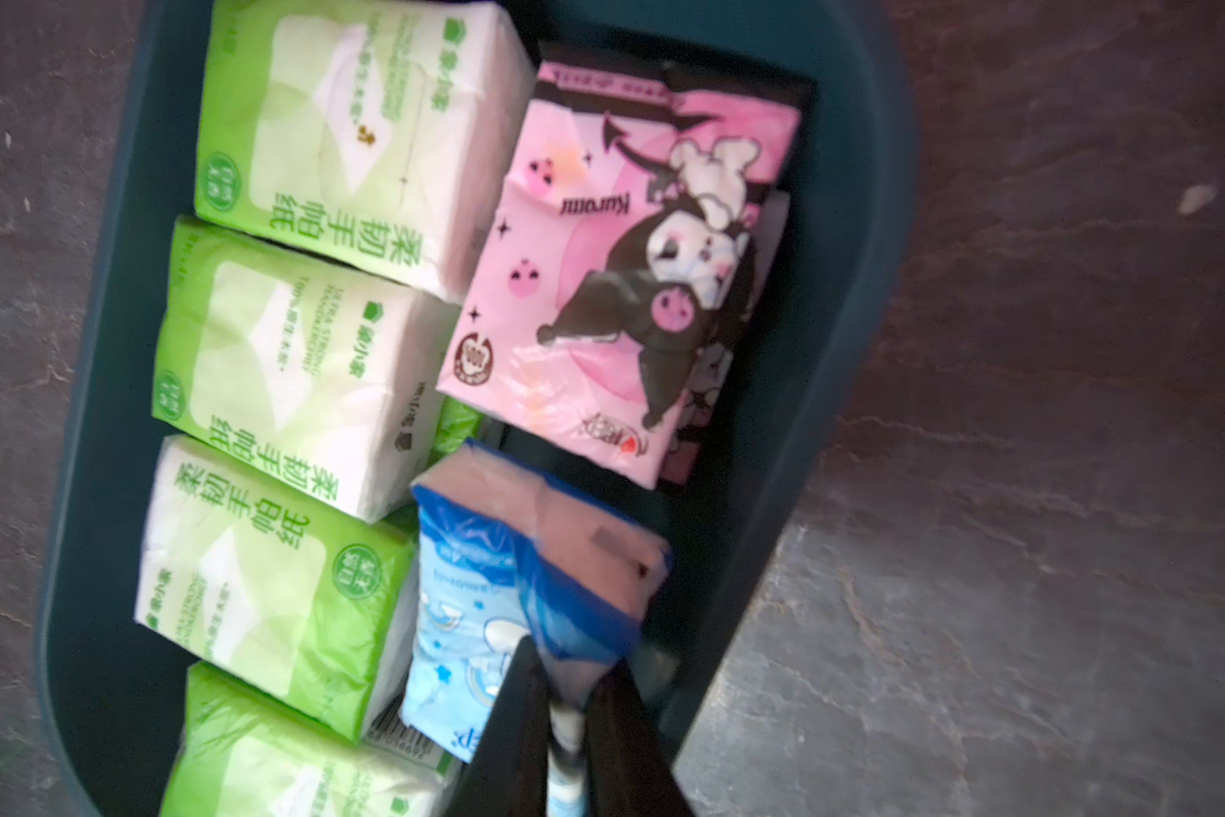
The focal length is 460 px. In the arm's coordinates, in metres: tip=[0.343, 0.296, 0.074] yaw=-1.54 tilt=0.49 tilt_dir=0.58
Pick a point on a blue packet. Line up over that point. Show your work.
Blue packet: pixel (477, 614)
Going straight down, the gripper lands at: (565, 661)
Offset right in the picture ~ -0.018 m
Offset up in the picture ~ 0.009 m
Picture right, in the arm's axes = (cos(yaw), sin(yaw)) = (cos(-1.54), sin(-1.54)) = (0.031, -1.000)
Picture up, in the arm's axes = (-sin(yaw), cos(yaw)) = (1.000, 0.031)
Move = offset right * picture right + offset up * picture up = -0.018 * (0.031, -1.000) + 0.009 * (1.000, 0.031) = (0.008, 0.018) m
Goal = tip + move = (0.343, 0.296) + (0.008, 0.018) = (0.351, 0.314) m
Distance to move = sqrt(0.008**2 + 0.018**2) = 0.01970 m
Lined up to begin with (within 0.02 m)? 0.01970 < 0.02, so yes
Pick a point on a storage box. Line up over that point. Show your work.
Storage box: pixel (858, 284)
Going straight down, the gripper lands at: (565, 661)
Offset right in the picture ~ 0.049 m
Offset up in the picture ~ 0.069 m
Picture right, in the arm's axes = (cos(yaw), sin(yaw)) = (cos(-1.54), sin(-1.54)) = (0.031, -1.000)
Picture up, in the arm's axes = (-sin(yaw), cos(yaw)) = (1.000, 0.031)
Move = offset right * picture right + offset up * picture up = 0.049 * (0.031, -1.000) + 0.069 * (1.000, 0.031) = (0.071, -0.047) m
Goal = tip + move = (0.343, 0.296) + (0.071, -0.047) = (0.414, 0.249) m
Distance to move = sqrt(0.071**2 + (-0.047)**2) = 0.085 m
Lined up to begin with (within 0.02 m)? 0.085 >= 0.02, so no
